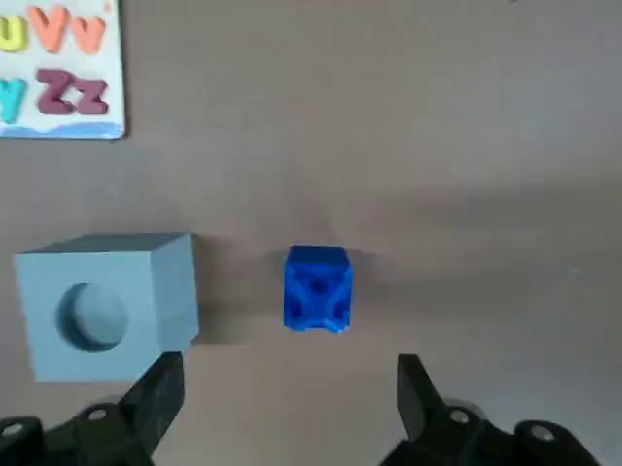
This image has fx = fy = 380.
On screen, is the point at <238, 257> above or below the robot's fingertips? In the picture, the point at <238, 257> is above the robot's fingertips.
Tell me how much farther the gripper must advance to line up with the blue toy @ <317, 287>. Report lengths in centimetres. Estimated 9.1 cm.
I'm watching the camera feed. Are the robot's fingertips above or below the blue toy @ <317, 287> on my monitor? The robot's fingertips appear below the blue toy @ <317, 287> in the picture.
